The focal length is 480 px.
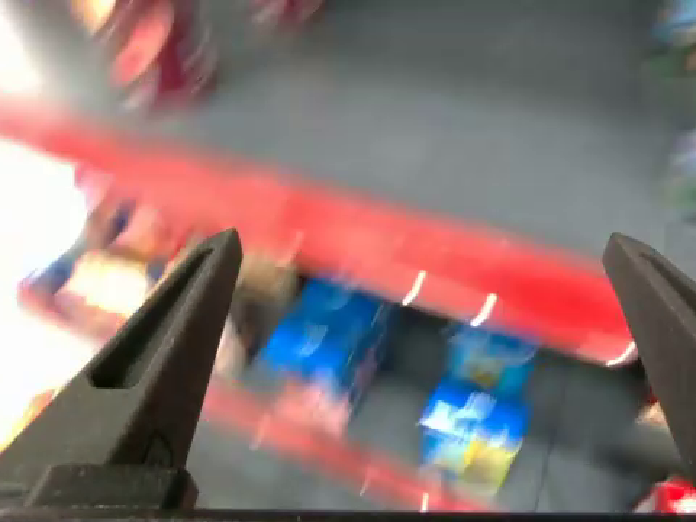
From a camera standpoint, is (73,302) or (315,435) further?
(73,302)

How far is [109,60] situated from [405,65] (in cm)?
25.7

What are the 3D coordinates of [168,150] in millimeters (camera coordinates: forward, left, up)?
(326, 117, 74)

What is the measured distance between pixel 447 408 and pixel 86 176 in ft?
1.24

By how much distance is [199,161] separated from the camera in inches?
12.38

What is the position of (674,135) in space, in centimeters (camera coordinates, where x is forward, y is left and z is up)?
(28.4, -21.0, 8.1)

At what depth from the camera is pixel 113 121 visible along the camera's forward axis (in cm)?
35.3

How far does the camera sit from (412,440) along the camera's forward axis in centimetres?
58.8

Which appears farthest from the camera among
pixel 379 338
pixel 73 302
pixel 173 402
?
pixel 73 302

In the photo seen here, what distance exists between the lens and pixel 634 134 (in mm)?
289

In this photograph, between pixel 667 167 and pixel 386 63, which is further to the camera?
pixel 386 63

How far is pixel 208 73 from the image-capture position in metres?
0.39

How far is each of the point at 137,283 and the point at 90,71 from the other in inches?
13.15

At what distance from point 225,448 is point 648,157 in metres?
0.76

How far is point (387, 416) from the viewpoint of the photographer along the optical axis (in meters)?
0.61

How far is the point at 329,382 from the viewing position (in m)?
0.55

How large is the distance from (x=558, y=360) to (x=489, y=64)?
1.451 feet

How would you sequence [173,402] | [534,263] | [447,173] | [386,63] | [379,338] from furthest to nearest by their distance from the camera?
[379,338] → [386,63] → [447,173] → [534,263] → [173,402]

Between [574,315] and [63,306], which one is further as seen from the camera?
[63,306]

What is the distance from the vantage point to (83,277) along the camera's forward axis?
2.405 ft

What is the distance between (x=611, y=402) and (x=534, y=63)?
0.46 m

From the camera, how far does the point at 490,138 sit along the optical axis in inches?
11.79

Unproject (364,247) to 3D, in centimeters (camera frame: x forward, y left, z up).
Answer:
(27.9, -1.1, 0.8)
